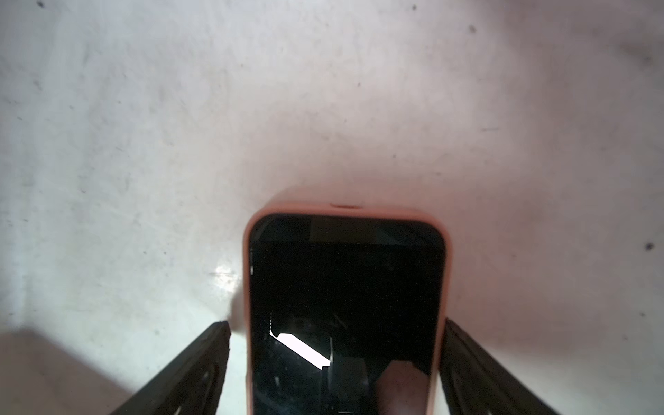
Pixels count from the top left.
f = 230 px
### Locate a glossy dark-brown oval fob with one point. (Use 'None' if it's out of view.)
None

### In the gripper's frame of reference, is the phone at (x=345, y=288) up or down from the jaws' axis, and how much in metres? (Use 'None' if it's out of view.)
Up: 0.028m

